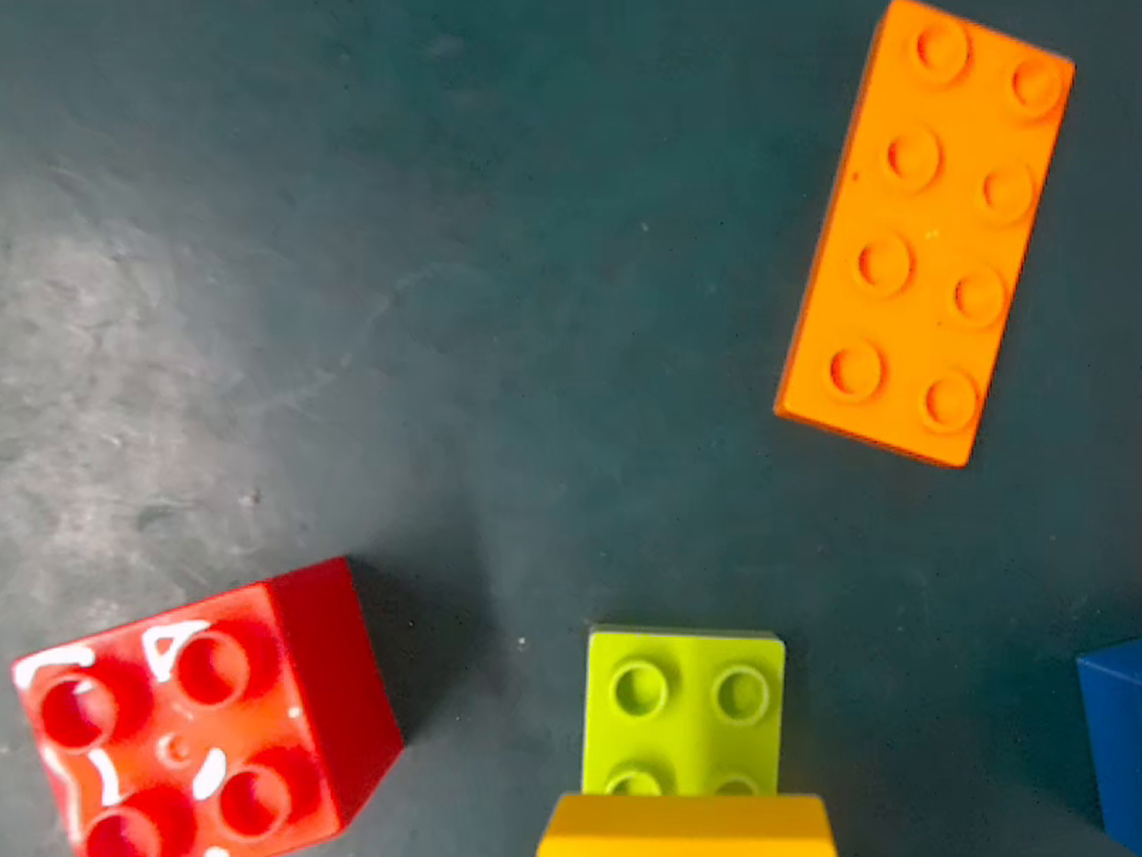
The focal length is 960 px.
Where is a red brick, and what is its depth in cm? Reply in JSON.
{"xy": [196, 738], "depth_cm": 11.9}
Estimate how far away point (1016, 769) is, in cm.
17.3
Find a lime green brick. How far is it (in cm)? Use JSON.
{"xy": [683, 700], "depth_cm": 15.4}
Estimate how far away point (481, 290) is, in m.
0.160
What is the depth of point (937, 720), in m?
0.171
